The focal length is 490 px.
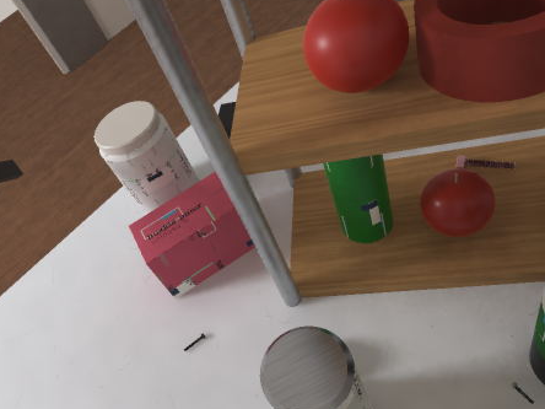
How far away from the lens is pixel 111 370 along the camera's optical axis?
0.520 metres

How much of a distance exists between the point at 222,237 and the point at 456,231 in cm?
23.3

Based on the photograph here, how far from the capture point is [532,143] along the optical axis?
0.542m

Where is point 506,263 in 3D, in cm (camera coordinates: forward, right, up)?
(46.4, 21.0, -5.3)

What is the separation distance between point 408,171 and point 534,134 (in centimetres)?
14.3

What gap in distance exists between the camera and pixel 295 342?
1.158ft

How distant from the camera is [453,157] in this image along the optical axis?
0.558 m

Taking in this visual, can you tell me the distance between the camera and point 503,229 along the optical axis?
19.17 inches

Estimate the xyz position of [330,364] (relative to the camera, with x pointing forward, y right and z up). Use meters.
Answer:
(0.336, 0.039, -0.107)

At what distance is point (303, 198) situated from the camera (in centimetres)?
58.0

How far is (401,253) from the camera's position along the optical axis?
49.9cm

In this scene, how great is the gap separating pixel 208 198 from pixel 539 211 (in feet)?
1.071

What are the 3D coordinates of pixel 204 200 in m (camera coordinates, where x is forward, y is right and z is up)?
(0.539, -0.075, 0.004)

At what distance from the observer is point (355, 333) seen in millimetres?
476

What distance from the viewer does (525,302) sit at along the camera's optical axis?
453 mm

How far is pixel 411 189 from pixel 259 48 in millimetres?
225
